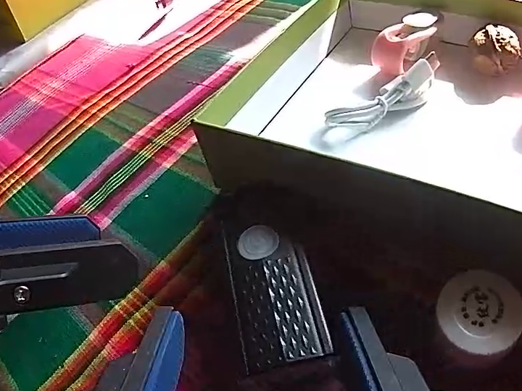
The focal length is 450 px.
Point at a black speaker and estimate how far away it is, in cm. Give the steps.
Position in the image: (278, 303)
Opposite edges: (231, 296), (312, 280)
Apparent size = √((312 − 231)² + (296 − 280)²) = 83 px
True size ≈ 2.3 cm
Distance from the camera = focal length × true size ÷ apparent size = 450 × 2.3 ÷ 83 = 12.5 cm
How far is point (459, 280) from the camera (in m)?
0.117
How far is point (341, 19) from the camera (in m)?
0.238
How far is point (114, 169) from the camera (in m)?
0.215
